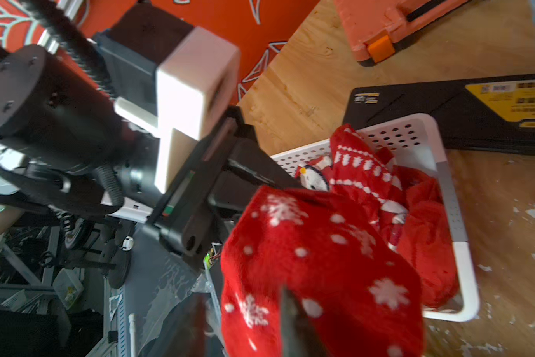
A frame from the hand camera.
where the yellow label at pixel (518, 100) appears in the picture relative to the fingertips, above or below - above
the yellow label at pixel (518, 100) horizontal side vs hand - right
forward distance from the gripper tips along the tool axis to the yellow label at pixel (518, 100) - 24 centimetres
